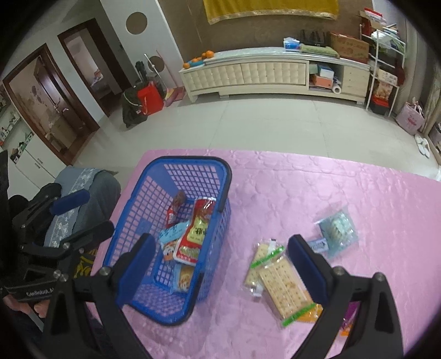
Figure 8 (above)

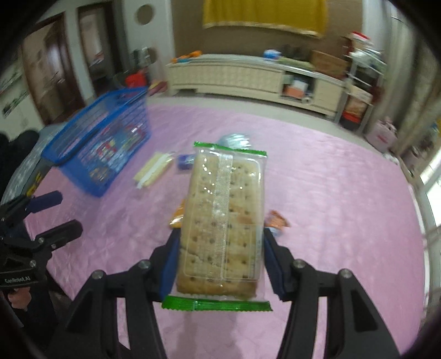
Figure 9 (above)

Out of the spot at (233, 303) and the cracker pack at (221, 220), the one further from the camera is the cracker pack at (221, 220).
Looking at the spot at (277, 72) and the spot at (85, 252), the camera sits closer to the spot at (85, 252).
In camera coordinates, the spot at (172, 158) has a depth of 0.320m.
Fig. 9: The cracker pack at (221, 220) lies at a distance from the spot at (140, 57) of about 2.273m.
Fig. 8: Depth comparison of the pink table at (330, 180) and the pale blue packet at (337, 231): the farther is the pink table.
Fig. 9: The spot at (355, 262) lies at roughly 0.190m from the camera.
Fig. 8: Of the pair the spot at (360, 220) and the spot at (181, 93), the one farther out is the spot at (181, 93).
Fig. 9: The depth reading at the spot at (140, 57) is 1.400m.
